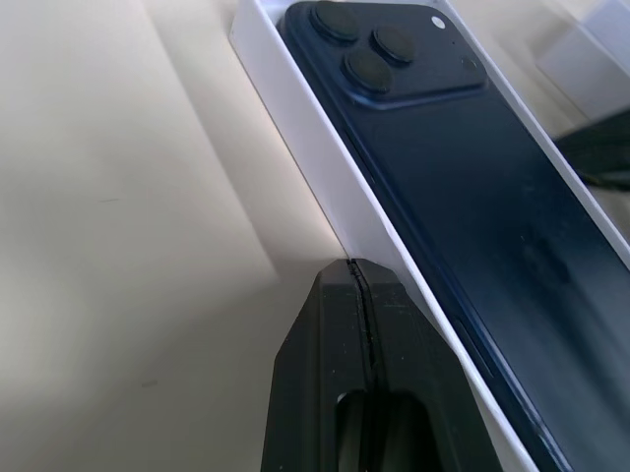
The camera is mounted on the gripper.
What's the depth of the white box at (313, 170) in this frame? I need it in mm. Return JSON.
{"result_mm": 104}
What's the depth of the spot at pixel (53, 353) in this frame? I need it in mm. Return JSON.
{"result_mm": 74}
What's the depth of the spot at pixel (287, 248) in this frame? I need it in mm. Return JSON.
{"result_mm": 104}
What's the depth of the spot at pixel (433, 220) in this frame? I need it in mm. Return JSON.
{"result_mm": 95}
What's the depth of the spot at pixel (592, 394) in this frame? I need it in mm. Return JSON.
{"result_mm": 91}
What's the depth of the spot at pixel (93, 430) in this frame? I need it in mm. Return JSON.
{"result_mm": 72}
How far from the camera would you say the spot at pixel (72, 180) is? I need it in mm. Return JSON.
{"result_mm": 88}
